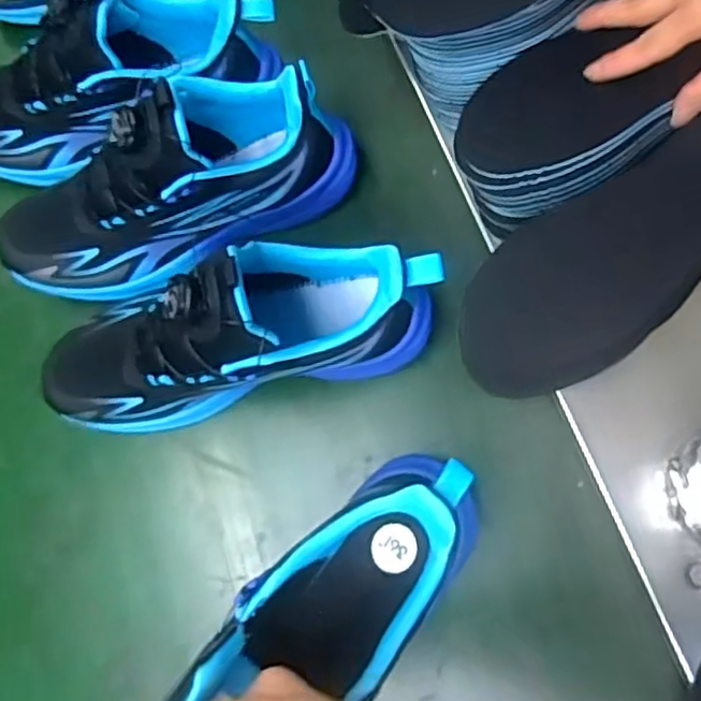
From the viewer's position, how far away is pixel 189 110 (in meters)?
0.483

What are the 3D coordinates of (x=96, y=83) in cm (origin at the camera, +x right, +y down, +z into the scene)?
(-16.7, -18.0, 47.4)

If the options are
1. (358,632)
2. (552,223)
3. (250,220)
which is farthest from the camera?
(250,220)

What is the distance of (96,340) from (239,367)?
0.132m

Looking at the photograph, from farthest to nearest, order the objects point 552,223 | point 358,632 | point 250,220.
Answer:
point 250,220 > point 358,632 > point 552,223

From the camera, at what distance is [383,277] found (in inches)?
16.18

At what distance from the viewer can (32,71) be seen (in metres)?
0.509

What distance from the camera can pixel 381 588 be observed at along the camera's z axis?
1.502ft

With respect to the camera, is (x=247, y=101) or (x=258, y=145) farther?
(x=258, y=145)

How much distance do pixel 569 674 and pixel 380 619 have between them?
0.438 ft

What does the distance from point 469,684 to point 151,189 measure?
372mm

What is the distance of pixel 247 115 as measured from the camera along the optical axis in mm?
504

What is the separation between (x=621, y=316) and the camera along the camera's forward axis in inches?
15.97

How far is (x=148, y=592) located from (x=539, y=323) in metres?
0.313

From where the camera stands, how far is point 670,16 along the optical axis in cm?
34.6

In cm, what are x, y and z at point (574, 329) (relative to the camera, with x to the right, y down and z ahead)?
(13.2, -1.4, 40.6)

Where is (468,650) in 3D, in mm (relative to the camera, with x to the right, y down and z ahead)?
(80, 188, 494)

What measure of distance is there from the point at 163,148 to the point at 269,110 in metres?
0.096

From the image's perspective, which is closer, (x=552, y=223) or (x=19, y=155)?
(x=552, y=223)

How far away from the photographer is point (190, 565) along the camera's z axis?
1.702 feet

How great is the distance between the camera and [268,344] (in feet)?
1.353

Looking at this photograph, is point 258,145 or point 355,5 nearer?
point 355,5

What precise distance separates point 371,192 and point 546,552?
0.942 feet
